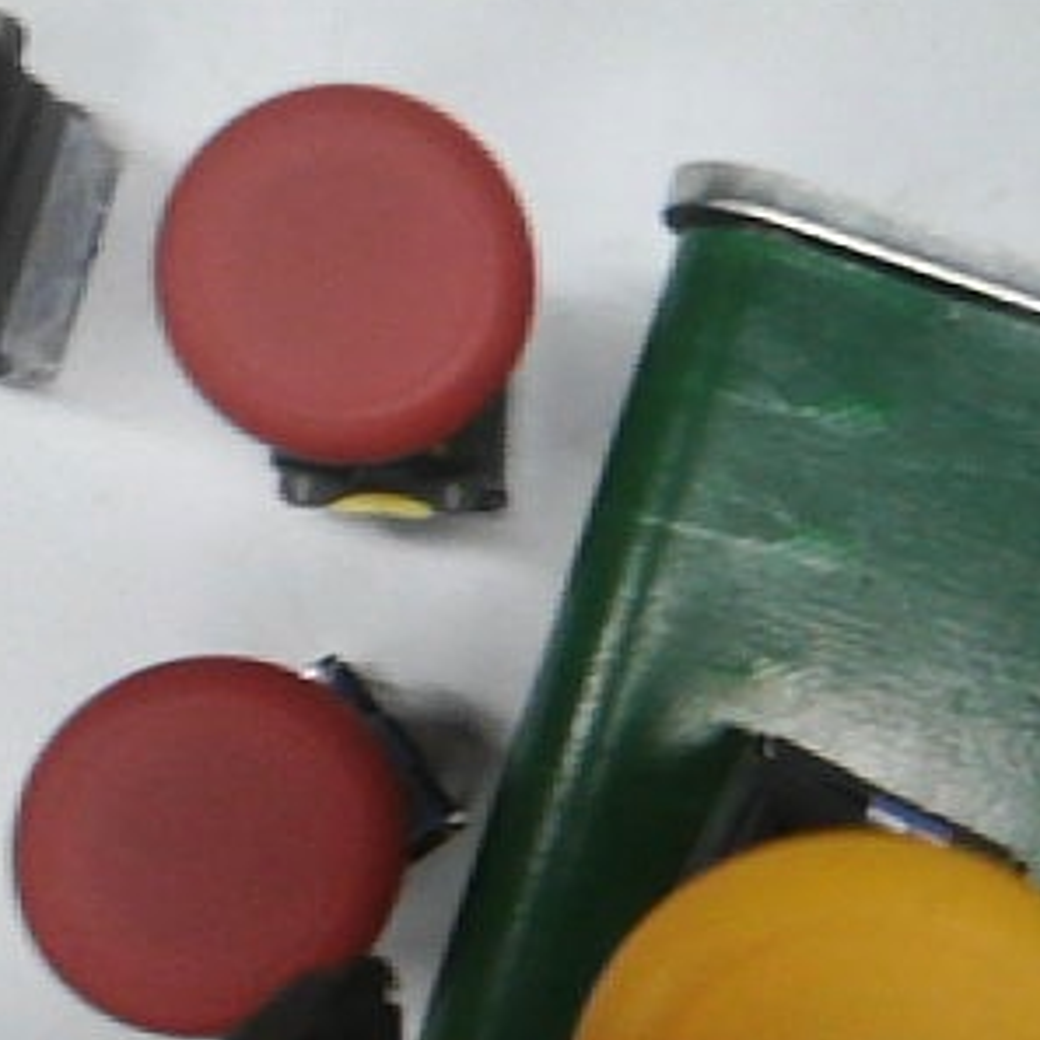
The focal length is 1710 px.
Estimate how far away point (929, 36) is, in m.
0.26
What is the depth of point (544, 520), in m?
0.25
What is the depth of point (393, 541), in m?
0.25
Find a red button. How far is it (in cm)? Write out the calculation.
Location: (348, 271)
Opposite edges: (213, 140), (481, 407)
Size in the image = √((481 - 213)² + (407 - 140)²) = 378 px
True size ≈ 3.7 cm
Depth = focal length × true size / size in the image = 1710 × 3.7 / 378 = 16.7 cm
